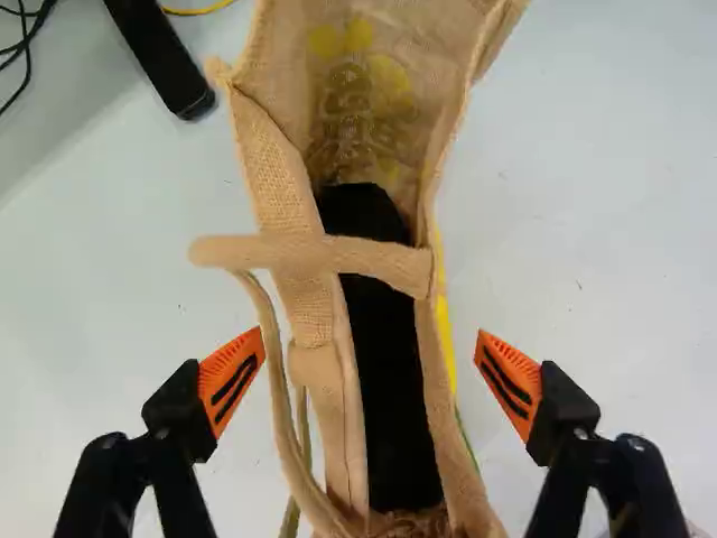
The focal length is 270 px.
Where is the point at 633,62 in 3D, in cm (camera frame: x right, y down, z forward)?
(40.8, -33.6, 39.1)

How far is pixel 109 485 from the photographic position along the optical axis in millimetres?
87

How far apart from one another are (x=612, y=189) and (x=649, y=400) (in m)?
0.336

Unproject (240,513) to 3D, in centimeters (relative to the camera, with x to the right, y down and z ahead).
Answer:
(-21.2, 38.4, 43.2)

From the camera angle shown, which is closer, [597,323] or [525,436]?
[525,436]

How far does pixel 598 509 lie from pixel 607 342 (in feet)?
0.914

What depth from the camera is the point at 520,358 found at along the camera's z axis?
5.70 inches

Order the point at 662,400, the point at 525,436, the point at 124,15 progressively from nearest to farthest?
1. the point at 525,436
2. the point at 124,15
3. the point at 662,400

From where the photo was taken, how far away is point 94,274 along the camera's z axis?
16.77 inches

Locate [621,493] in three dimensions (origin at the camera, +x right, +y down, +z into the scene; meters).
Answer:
(0.095, 0.080, 0.096)

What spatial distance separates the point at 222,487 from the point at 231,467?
0.122 ft

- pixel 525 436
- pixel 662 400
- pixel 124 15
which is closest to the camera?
pixel 525 436

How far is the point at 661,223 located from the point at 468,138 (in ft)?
1.067

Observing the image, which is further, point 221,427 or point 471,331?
point 471,331

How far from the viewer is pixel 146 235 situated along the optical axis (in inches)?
16.58

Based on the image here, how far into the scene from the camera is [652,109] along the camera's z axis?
1.290ft

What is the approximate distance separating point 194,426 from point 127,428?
0.495 metres

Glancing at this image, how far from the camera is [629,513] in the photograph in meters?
0.084

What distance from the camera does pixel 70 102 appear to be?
1.370 ft

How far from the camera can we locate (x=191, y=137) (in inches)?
16.26

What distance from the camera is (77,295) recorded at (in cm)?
42.8

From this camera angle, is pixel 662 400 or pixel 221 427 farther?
pixel 662 400

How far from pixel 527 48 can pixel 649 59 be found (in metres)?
0.196
